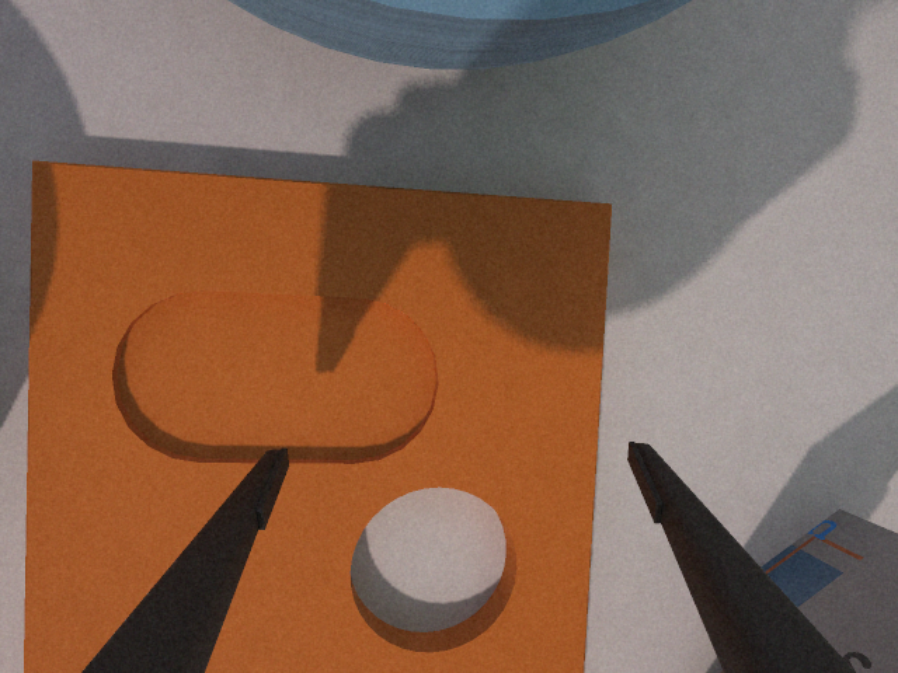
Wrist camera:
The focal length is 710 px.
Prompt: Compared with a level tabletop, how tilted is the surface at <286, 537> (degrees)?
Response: 0

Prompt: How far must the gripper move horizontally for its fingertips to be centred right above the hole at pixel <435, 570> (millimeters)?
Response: 32

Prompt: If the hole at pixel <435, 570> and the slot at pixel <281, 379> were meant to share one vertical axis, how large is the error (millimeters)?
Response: 56

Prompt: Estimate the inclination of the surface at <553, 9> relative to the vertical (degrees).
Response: 90

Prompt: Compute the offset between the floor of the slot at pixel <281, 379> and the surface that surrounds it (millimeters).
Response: 4

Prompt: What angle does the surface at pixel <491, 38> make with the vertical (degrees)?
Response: 1

